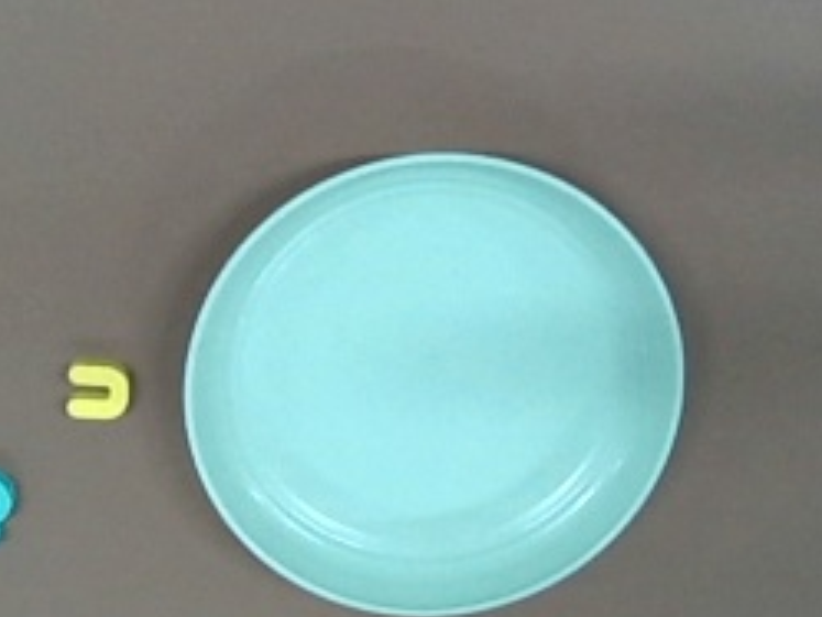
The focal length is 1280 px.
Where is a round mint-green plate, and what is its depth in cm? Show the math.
Location: (437, 354)
Opposite edges: (186, 386), (681, 386)
Span in the image = 681 - 186 = 495 px
True span ≈ 19.6 cm
Distance from the camera = focal length · true span / span in the image = 1280 · 19.6 / 495 = 50.7 cm
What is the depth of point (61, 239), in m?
0.50
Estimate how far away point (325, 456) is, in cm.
53.2
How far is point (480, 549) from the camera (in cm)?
54.4
